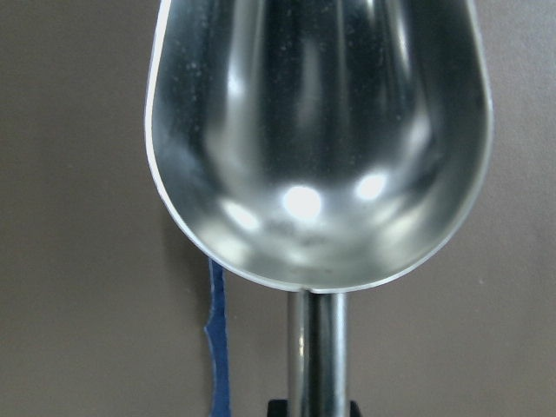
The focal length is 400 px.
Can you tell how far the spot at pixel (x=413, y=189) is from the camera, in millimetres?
121 mm.
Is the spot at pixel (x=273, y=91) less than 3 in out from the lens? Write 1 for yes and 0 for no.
0
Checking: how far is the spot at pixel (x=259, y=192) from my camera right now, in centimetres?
12.0 cm.
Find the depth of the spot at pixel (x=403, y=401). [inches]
7.5 in.
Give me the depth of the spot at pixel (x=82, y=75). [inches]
6.3 in.
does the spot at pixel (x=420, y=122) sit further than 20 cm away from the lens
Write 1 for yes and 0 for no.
0
